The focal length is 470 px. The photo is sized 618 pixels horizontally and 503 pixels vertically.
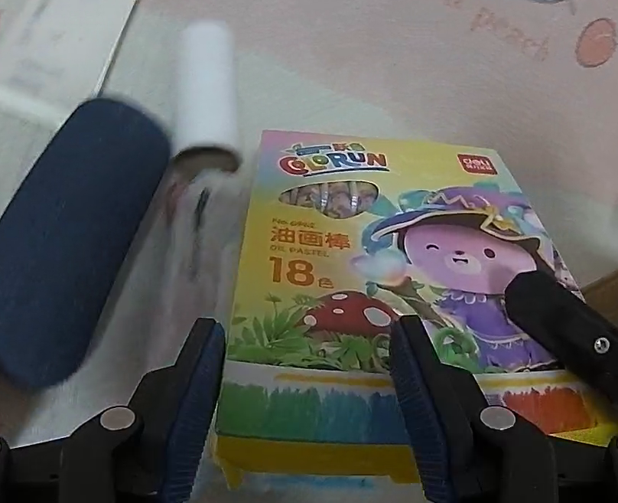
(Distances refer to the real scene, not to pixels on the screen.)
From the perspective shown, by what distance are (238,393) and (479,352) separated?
0.074 metres

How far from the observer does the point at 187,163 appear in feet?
0.903

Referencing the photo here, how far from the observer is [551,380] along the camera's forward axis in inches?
5.25

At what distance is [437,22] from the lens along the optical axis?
15.11 inches

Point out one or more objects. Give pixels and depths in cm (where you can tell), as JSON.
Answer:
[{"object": "white paper slip", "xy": [64, 27], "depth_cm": 24.7}, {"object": "dark blue glasses case", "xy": [56, 235]}, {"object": "white roll", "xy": [209, 89], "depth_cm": 26.2}]

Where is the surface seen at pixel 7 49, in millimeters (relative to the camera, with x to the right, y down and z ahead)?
(-180, -115, 219)

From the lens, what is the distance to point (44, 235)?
0.594ft

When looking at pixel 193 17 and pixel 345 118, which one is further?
pixel 345 118

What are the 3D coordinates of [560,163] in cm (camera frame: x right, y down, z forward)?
(32.1, -10.7, 53.6)

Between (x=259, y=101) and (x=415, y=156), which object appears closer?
(x=415, y=156)

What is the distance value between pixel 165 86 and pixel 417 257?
0.216 m

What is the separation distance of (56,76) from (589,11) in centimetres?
50.9

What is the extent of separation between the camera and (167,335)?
0.741 feet

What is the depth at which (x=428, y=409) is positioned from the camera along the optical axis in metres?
0.086

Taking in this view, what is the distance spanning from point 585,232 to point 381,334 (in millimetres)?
556

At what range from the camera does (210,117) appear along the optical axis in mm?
254

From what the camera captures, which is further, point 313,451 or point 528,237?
point 528,237

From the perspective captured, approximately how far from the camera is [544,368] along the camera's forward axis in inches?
5.39
